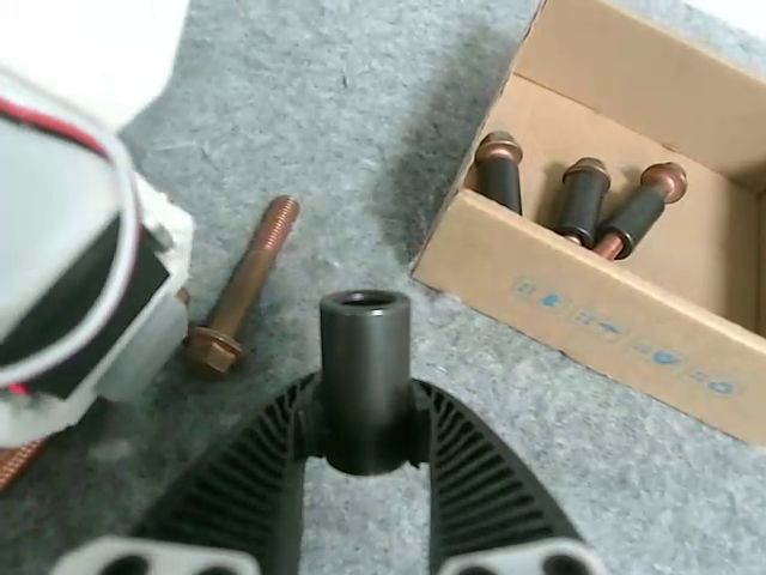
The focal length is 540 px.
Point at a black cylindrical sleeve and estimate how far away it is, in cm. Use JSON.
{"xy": [365, 342], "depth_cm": 10.9}
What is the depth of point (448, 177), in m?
0.233
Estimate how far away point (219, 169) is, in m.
0.203
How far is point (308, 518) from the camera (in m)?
0.153
